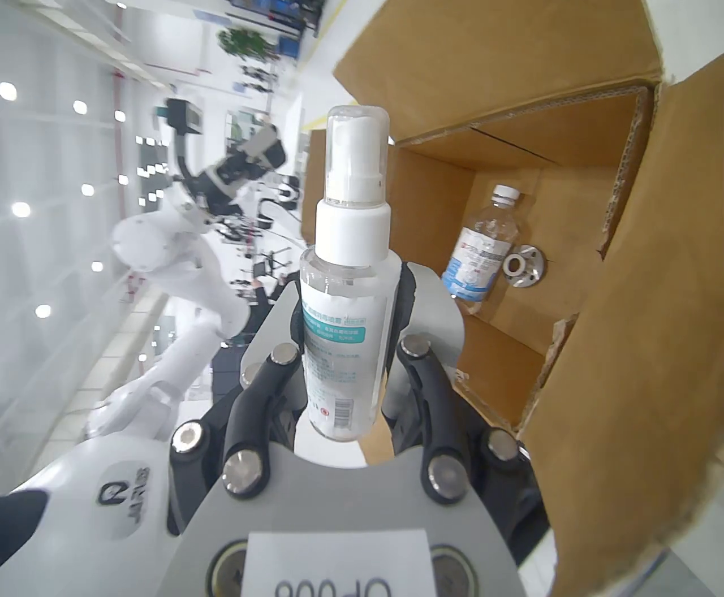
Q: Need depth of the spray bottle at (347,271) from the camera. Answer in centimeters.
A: About 9.6 centimeters from the camera.
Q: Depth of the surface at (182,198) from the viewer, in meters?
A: About 0.367 meters.
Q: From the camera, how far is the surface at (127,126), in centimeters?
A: Maybe 625.2 centimeters.
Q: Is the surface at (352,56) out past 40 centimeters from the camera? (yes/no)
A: No
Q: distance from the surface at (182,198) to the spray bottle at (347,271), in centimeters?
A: 37.4 centimeters
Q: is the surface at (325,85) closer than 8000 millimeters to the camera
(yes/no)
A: Yes
